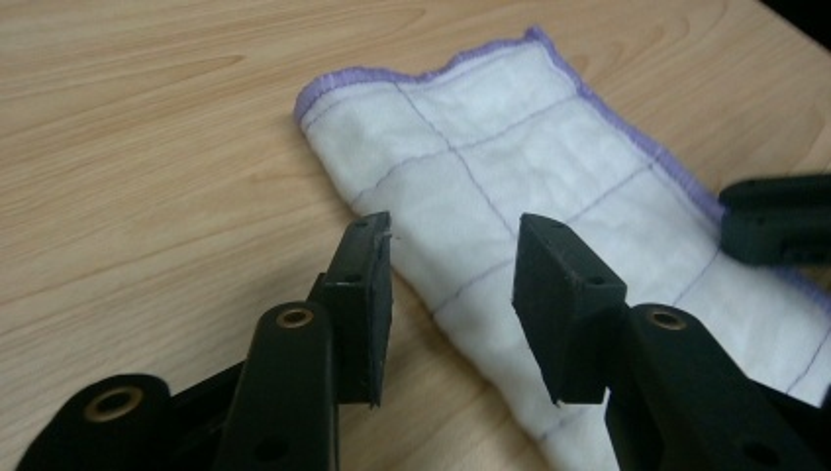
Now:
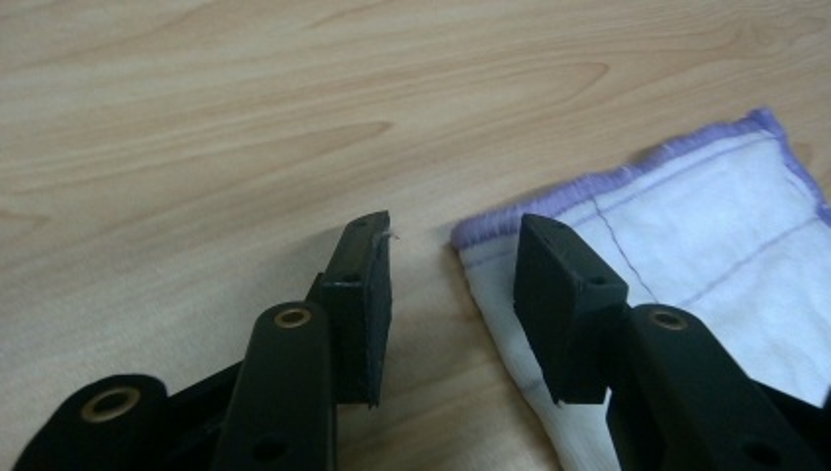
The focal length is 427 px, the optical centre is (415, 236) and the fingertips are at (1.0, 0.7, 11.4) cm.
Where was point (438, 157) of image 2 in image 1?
[281, 76]
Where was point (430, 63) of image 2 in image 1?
[274, 15]
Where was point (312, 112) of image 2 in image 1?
[177, 52]
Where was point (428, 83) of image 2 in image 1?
[273, 28]
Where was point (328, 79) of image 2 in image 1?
[189, 29]
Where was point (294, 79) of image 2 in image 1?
[161, 30]
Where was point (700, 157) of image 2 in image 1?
[483, 60]
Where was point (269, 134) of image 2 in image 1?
[142, 67]
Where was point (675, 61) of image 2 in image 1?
[479, 5]
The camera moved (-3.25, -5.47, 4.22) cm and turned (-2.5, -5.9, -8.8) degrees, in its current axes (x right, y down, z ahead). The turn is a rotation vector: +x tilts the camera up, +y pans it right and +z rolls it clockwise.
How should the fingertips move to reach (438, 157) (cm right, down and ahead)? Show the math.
In image 1: (281, 76)
Lens distortion: small
Corrected for the turn = (281, 76) rotated by (2.5, 5.9, 8.8) degrees = (353, 43)
Shift in y = 43 - 157 = -114 px
Pixels from centre = 43 - 236 = -193 px
Depth = (focal length * move down - pixels from centre * move ahead) / shift = (427 * (-5.47) - (-193) * 4.22) / (-114) = (-2335.69 - (-814.46)) / (-114) = -1521.23 / (-114) = 13.3 cm
Right of the camera = (x - centre x) * depth / focal length = (438 - 415) * 13.3 / 427 = 0.7 cm
Down from the camera = (y - centre y) * depth / focal length = (157 - 236) * 13.3 / 427 = -2.5 cm
Offset = (right, down, depth) - fingertips = (0.7, -2.5, 13.3) - (1.0, 0.7, 11.4) = (-0.3, -3.2, 1.9) cm
If I closed now, would that point be between the fingertips? no
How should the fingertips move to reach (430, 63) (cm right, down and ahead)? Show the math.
In image 1: (274, 15)
Lens distortion: small
Corrected for the turn = (274, 15) rotated by (2.5, 5.9, 8.8) degrees = (355, -19)
Shift in y = -19 - 63 = -82 px
Pixels from centre = -19 - 236 = -255 px
Depth = (focal length * move down - pixels from centre * move ahead) / shift = (427 * (-5.47) - (-255) * 4.22) / (-82) = (-2335.69 - (-1076.1)) / (-82) = -1259.59 / (-82) = 15.4 cm
Right of the camera = (x - centre x) * depth / focal length = (430 - 415) * 15.4 / 427 = 0.5 cm
Down from the camera = (y - centre y) * depth / focal length = (63 - 236) * 15.4 / 427 = -6.2 cm
Offset = (right, down, depth) - fingertips = (0.5, -6.2, 15.4) - (1.0, 0.7, 11.4) = (-0.5, -6.9, 4.0) cm
If I closed now, would that point be between the fingertips? no
